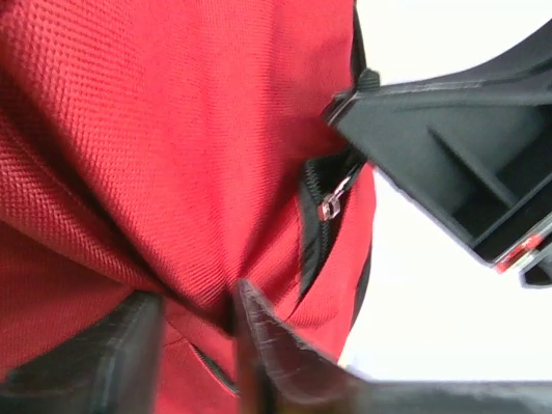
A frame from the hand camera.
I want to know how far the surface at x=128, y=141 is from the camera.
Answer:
11.2 cm
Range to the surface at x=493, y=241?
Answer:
19.0 cm
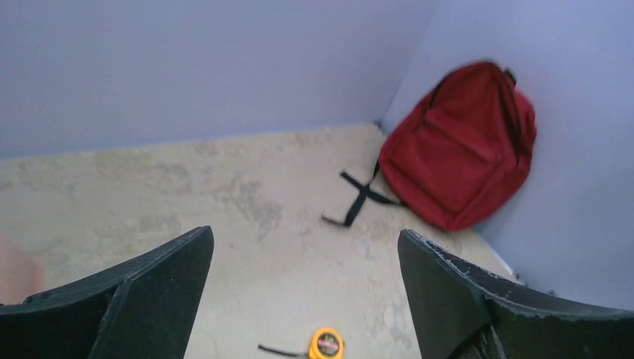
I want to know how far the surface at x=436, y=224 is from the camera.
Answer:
83.1 cm
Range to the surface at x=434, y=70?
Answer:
97.5 cm
